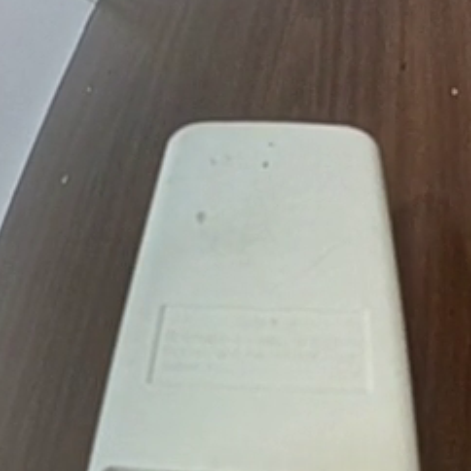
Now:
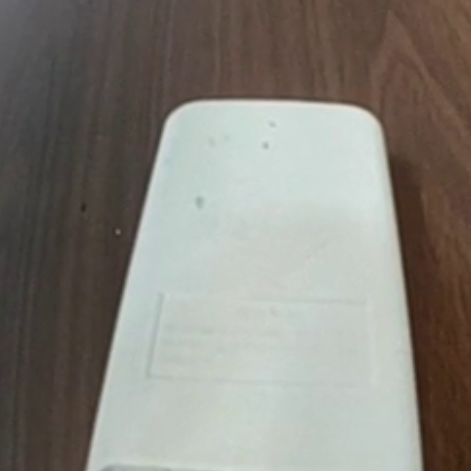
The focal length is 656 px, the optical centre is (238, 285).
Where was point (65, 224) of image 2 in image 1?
[378, 84]
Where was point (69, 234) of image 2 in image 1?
[384, 94]
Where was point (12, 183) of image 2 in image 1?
[299, 44]
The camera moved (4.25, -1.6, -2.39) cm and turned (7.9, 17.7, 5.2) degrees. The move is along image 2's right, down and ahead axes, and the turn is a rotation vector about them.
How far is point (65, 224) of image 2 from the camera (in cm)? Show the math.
Same point in image 1: (378, 84)
Lens distortion: too large to triangulate
Depth ~ 25.1 cm
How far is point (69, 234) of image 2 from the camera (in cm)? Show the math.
Same point in image 1: (384, 94)
Lens distortion: too large to triangulate
Depth ~ 24.6 cm
